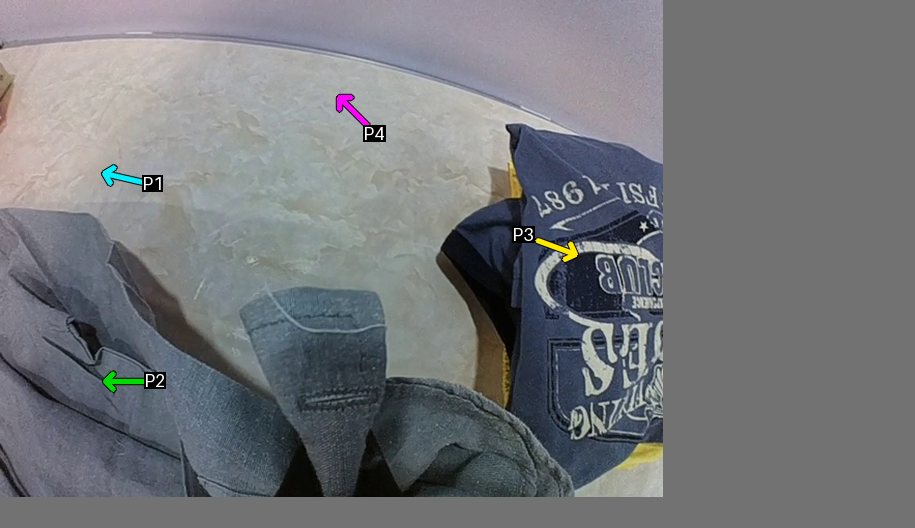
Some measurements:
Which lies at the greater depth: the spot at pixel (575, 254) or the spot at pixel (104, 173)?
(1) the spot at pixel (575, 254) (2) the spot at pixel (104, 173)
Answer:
2
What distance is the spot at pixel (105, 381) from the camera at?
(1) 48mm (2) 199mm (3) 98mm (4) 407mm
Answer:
2
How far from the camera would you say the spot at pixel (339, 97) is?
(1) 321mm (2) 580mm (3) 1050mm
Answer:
1
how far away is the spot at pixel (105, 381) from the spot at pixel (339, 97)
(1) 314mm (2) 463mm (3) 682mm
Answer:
1
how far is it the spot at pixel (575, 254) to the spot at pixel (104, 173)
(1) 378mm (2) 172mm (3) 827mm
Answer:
1
